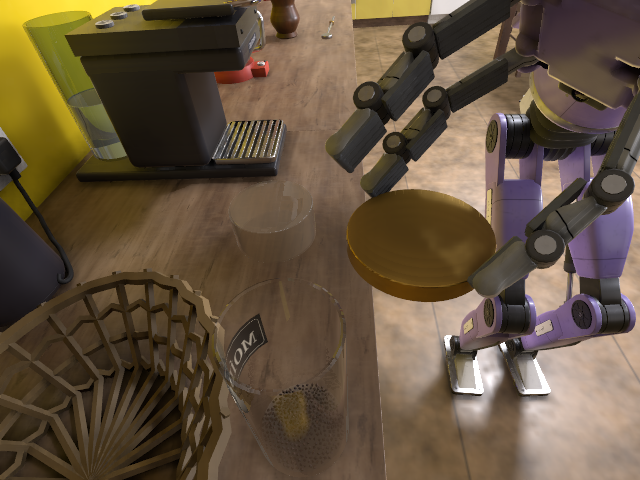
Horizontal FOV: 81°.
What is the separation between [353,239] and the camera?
211 mm

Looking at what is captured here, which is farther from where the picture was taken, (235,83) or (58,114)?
(235,83)

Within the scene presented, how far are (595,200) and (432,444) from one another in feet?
3.774

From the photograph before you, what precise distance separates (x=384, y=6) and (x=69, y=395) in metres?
4.624

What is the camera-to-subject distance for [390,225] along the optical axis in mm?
218

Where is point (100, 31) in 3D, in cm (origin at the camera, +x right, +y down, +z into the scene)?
(-27.1, -25.7, 45.8)

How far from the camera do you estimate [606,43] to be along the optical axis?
0.167 meters

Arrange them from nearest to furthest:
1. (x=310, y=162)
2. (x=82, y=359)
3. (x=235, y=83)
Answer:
(x=82, y=359), (x=310, y=162), (x=235, y=83)

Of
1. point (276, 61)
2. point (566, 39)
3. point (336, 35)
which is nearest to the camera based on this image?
point (566, 39)

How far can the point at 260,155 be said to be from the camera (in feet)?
1.898

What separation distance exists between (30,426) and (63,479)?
0.227 feet

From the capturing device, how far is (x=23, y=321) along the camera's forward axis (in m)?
0.327

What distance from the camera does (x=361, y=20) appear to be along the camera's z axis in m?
4.170

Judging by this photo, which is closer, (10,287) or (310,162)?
(10,287)

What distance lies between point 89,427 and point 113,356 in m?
0.061

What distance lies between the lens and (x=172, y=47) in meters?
0.462

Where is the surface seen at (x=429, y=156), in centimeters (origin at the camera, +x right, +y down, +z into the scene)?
(65.4, -49.8, 221.8)

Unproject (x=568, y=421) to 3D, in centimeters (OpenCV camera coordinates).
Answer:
(75.1, 54.8, 112.3)

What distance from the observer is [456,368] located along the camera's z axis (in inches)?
48.31

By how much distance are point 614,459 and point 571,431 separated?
0.365 ft

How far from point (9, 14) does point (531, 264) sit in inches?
28.58

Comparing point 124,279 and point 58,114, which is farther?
point 58,114

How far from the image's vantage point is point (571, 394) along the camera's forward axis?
117.9 cm
